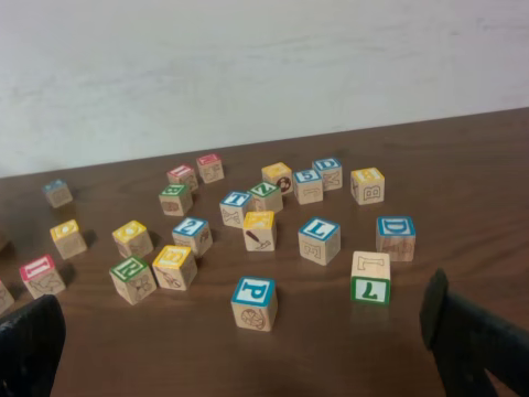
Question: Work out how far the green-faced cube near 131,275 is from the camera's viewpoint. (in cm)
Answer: Around 32.9 cm.

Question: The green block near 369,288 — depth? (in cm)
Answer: Around 28.9 cm.

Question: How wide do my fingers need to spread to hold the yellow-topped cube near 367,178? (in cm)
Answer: Around 3.5 cm.

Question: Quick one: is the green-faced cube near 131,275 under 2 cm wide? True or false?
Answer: False.

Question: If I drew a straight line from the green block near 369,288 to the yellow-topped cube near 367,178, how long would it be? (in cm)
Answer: Around 15.9 cm.

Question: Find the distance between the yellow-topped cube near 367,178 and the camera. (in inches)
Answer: Around 16.1 in.

